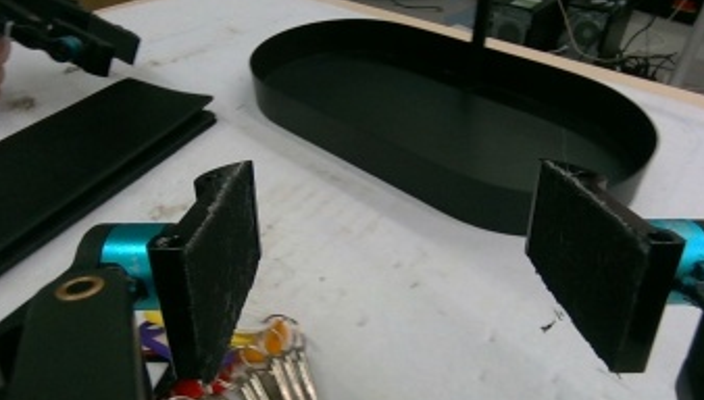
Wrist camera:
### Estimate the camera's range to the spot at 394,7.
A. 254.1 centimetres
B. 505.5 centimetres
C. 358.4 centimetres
A

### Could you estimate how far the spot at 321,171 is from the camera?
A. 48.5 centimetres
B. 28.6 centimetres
B

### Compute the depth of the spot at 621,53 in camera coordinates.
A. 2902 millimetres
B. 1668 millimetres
B

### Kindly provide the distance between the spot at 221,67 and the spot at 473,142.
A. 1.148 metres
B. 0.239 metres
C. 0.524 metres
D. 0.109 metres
B

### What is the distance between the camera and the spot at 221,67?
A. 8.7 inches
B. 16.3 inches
B

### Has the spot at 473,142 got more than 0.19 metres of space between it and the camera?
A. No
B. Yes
B

